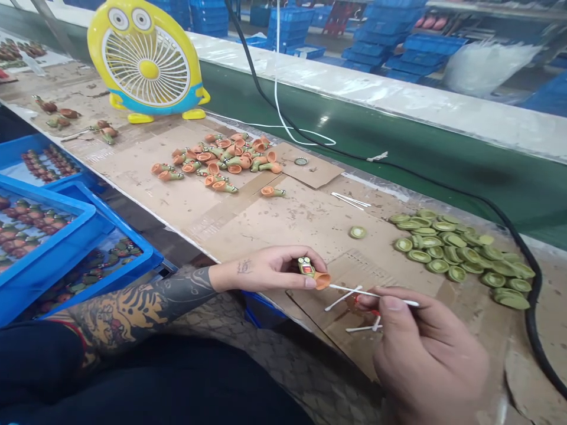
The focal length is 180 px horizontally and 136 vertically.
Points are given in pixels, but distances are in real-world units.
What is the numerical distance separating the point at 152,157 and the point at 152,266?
0.386 m

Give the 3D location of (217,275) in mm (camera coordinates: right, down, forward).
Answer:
(-89, 113, 235)

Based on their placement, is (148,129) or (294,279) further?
(148,129)

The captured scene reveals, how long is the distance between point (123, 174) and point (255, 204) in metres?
0.317

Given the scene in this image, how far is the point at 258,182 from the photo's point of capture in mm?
419

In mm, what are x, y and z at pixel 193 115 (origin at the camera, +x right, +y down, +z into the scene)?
(-272, -394, 514)

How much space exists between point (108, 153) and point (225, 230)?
0.416m

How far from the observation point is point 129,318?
0.194 metres

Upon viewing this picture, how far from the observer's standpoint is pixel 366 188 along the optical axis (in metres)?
0.483

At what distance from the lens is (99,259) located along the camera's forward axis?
41.1cm

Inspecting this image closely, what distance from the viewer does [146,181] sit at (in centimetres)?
35.1

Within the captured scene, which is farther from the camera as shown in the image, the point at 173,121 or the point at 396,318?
the point at 173,121

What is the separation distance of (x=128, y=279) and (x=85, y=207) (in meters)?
0.266

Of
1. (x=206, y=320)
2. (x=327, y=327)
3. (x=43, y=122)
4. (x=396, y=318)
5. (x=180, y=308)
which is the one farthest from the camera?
(x=43, y=122)

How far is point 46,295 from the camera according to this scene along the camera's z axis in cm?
33.7

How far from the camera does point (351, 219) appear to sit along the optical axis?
0.416 metres

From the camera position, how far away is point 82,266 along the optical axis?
38.9 cm

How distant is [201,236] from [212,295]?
0.428 feet

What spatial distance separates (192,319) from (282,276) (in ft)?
0.913

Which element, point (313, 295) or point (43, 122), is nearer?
point (313, 295)

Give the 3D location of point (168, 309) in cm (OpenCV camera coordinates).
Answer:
(-15.4, 17.6, 21.7)

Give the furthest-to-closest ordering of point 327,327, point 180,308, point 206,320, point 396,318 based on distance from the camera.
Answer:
point 206,320 → point 327,327 → point 180,308 → point 396,318

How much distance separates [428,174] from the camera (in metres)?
0.569
